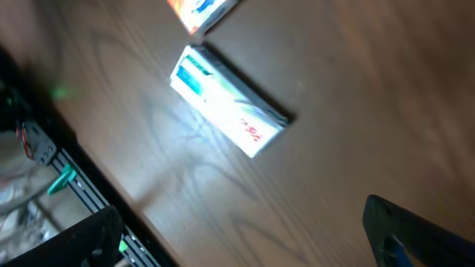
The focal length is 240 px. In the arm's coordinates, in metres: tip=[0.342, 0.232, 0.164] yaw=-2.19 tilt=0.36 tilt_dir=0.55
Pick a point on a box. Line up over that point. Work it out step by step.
Box: at (249, 122)
Going straight down, the gripper lands at: (289, 122)
Offset right in the image ~ -0.038 m
Offset up in the image ~ 0.001 m
Image right, in the arm's axes = (cos(yaw), sin(yaw)) = (cos(-2.19), sin(-2.19)) = (-0.580, -0.814)
Image up, in the arm's axes = (-sin(yaw), cos(yaw)) = (0.814, -0.580)
Move = offset right * image right + offset up * image up = -0.038 * (-0.580, -0.814) + 0.001 * (0.814, -0.580) = (0.023, 0.030) m
Goal = tip + move = (0.342, 0.232) + (0.023, 0.030) = (0.365, 0.262) m
Length of the move = sqrt(0.023**2 + 0.030**2) = 0.038 m
Lined up to begin with (within 0.02 m)? 0.038 >= 0.02, so no
